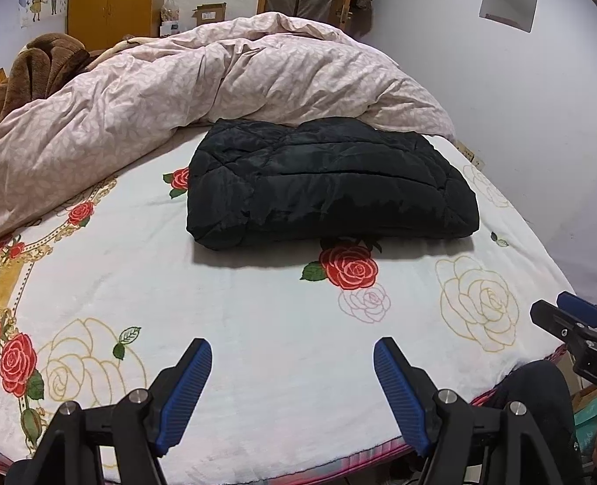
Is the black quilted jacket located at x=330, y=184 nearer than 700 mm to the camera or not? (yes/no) Yes
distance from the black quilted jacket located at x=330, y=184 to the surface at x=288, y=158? Roughly 73 mm.
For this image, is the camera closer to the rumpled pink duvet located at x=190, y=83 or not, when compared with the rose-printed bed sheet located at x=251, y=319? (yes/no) No
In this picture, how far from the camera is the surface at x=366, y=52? I'd say 661 mm.
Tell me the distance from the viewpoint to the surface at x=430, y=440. Its depth is about 55 mm.
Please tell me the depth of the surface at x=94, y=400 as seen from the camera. Around 195 mm.
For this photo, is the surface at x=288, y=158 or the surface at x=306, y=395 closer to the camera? The surface at x=306, y=395 is closer to the camera.
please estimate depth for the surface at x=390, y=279 It's 378 mm away.
